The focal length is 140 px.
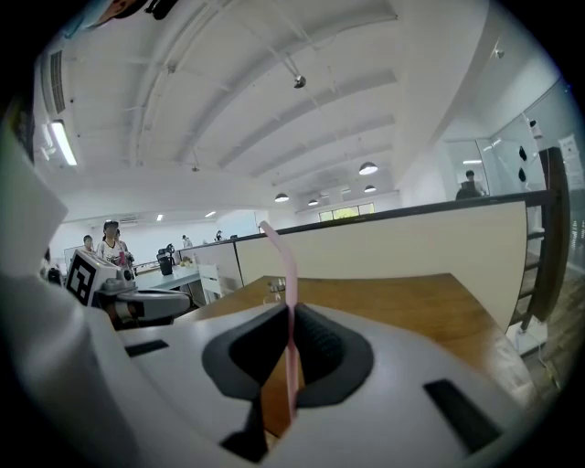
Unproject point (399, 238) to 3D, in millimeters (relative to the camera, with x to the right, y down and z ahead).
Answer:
(440, 15, 496)

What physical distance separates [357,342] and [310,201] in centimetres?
612.9

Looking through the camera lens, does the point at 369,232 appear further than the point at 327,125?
No

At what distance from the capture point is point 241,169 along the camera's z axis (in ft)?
14.578

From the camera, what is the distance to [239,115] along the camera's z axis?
2371 mm

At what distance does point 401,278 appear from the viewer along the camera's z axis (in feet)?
1.618

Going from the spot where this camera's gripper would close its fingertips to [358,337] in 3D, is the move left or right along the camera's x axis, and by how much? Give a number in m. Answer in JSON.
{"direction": "right", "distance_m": 0.040}

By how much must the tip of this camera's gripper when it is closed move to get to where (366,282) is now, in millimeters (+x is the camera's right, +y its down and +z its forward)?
(321, 156, 434)

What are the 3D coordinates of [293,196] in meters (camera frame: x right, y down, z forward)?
(-0.028, -1.740, 6.253)

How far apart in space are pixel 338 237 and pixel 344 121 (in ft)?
12.760

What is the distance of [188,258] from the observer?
1688 mm

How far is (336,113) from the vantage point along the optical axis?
8.746ft

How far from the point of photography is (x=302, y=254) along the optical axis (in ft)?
2.442

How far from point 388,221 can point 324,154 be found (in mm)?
4594

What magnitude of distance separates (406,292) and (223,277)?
4.502 feet

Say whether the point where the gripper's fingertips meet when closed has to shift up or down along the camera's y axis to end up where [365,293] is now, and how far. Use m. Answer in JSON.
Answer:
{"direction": "down", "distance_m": 0.170}

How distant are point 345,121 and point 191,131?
12.363 ft

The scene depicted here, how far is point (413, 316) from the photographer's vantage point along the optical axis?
27.1 cm

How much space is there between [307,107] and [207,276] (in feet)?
12.192

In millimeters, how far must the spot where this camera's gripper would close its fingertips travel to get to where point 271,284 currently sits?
611

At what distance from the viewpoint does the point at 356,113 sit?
2629 mm

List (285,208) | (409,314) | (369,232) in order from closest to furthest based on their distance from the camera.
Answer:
(409,314) → (369,232) → (285,208)

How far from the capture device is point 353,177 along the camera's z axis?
17.637ft

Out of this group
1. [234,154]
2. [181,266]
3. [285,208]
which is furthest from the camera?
[285,208]

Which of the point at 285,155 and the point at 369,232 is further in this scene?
the point at 285,155

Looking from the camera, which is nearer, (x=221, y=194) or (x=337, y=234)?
(x=337, y=234)

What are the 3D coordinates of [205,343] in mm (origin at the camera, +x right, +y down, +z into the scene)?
(-40, 49, 46)
